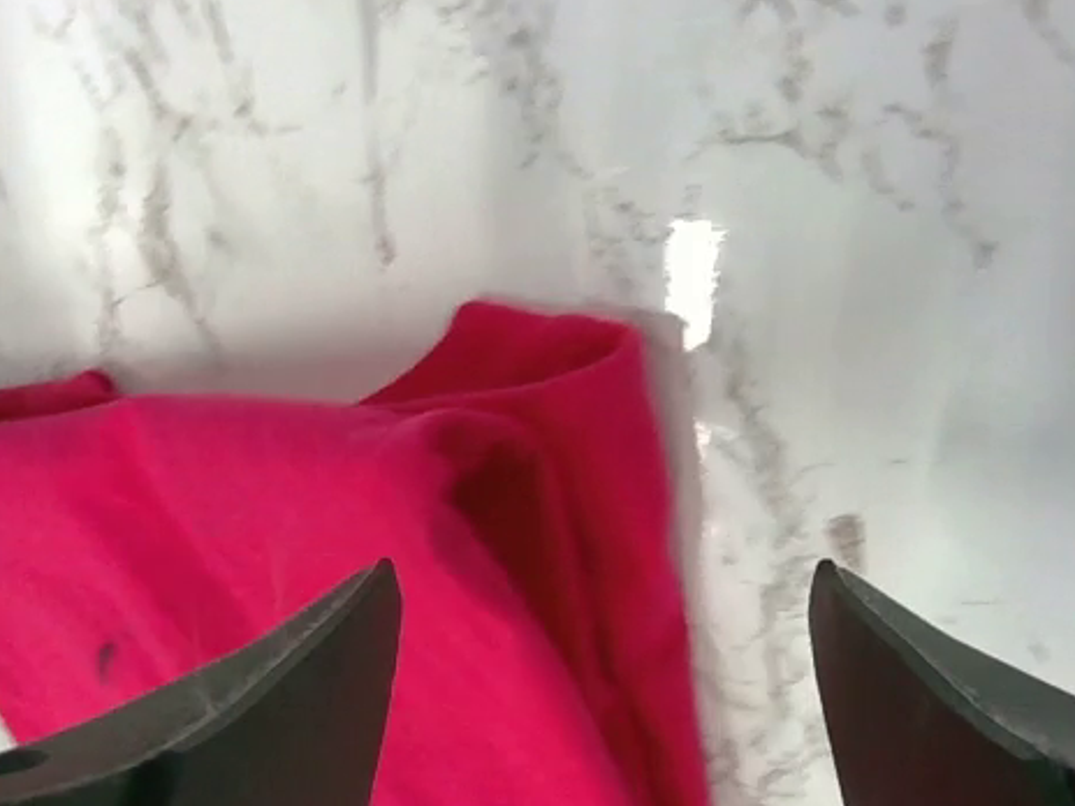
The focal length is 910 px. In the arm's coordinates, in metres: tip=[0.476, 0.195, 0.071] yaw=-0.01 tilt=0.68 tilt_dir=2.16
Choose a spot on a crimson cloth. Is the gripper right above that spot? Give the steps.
Crimson cloth: pixel (105, 538)
Going straight down, the gripper lands at: (705, 491)
Gap right in the picture ≈ -0.151 m
Gap up in the picture ≈ -0.024 m
Picture right, in the arm's axes = (cos(yaw), sin(yaw)) = (cos(-0.01), sin(-0.01)) = (1.000, -0.010)
Picture up, in the arm's axes = (-sin(yaw), cos(yaw)) = (0.010, 1.000)
Move = gap right × picture right + gap up × picture up = -0.151 × (1.000, -0.010) + (-0.024) × (0.010, 1.000) = (-0.151, -0.022) m
New position = tip + move = (0.476, 0.195) + (-0.151, -0.022) = (0.325, 0.173) m
Distance to move = √((-0.151)² + (-0.022)²) = 0.153 m
Lined up (within 0.02 m)? 0.153 ≥ 0.02, so no
